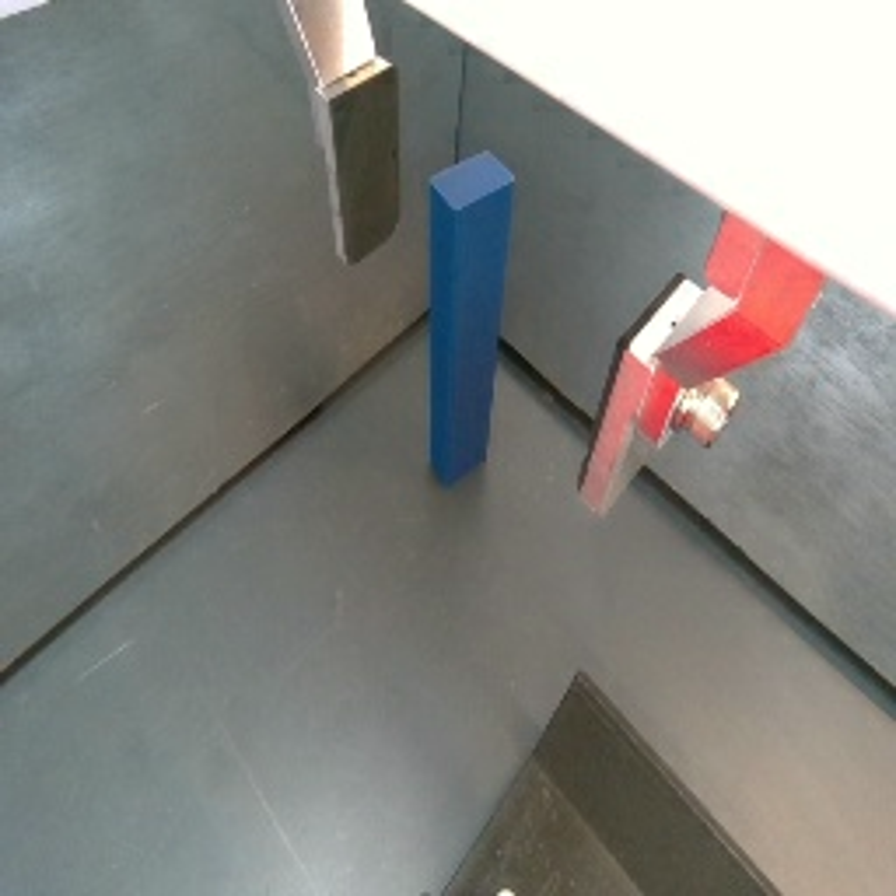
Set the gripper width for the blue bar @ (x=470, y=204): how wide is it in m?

0.034m

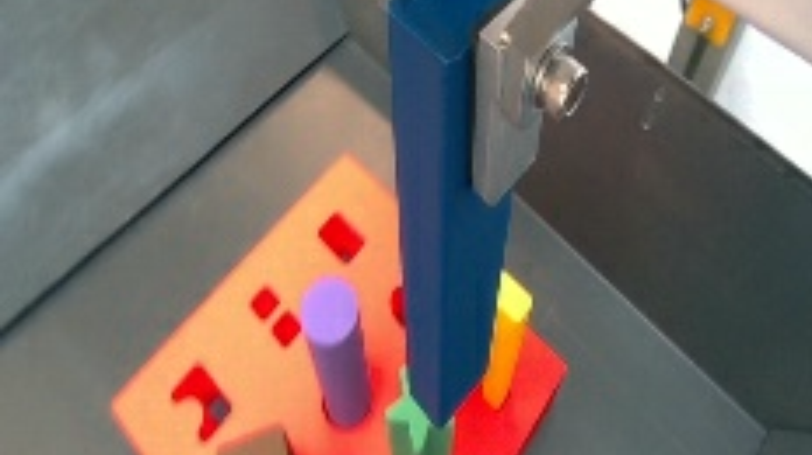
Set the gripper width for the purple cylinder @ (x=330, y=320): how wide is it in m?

0.027m

